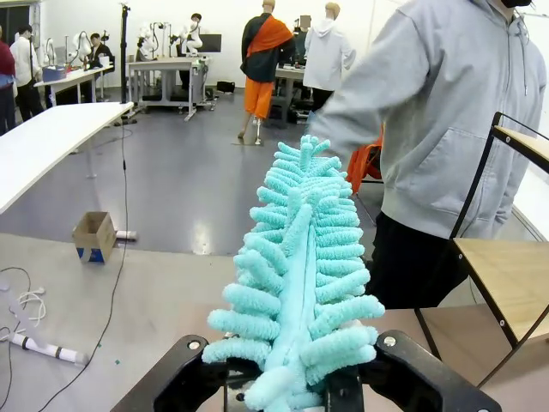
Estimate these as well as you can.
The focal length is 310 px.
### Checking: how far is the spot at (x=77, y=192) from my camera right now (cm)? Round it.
Approximately 238 cm

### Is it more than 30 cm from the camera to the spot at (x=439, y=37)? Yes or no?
Yes

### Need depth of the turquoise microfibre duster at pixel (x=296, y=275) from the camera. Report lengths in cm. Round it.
Approximately 13 cm

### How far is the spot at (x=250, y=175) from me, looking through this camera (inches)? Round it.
Approximately 118 in

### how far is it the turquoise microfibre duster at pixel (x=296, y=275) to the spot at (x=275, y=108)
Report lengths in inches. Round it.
Approximately 192 in

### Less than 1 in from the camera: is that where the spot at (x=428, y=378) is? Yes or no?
No

